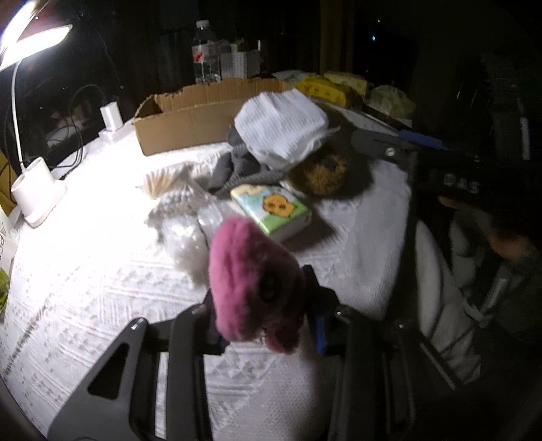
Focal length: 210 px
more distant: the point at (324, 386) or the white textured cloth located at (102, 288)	the white textured cloth located at (102, 288)
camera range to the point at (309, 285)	4 inches
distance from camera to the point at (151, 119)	9 inches
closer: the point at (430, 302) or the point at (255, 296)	the point at (255, 296)
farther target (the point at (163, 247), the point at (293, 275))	the point at (163, 247)
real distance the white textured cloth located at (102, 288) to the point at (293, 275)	7 inches
